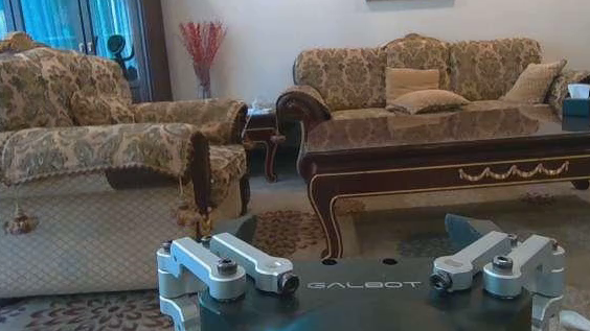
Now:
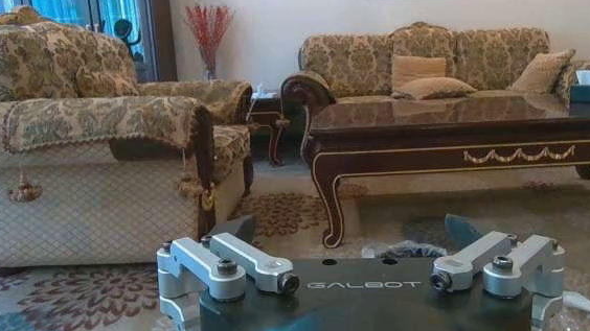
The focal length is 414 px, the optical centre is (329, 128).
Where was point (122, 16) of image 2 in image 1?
[116, 32]
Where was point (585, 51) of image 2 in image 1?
[576, 60]
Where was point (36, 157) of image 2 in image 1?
[31, 188]
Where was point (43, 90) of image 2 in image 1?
[38, 119]
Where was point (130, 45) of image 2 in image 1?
[123, 61]
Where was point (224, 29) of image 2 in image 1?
[217, 45]
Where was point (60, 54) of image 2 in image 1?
[54, 81]
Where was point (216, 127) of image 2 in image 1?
[212, 149]
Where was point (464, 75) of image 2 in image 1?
[458, 86]
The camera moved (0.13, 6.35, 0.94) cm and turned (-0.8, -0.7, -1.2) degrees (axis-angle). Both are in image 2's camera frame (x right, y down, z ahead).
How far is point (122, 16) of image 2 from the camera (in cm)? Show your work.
Same point in image 1: (116, 32)
Lens distortion: small
Without the rotation = (116, 32) rotated by (0.8, 0.7, 1.2) degrees = (124, 22)
Disparity in y = 22 - 16 = 6 px, too small to triangulate
Depth by eye ≈ 332.7 cm
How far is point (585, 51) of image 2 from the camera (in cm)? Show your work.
Same point in image 1: (576, 60)
Lens distortion: small
Without the rotation = (576, 60) rotated by (0.8, 0.7, 1.2) degrees = (585, 59)
Disparity in y = 59 - 51 = 8 px, too small to triangulate
Depth by eye ≈ 372.6 cm
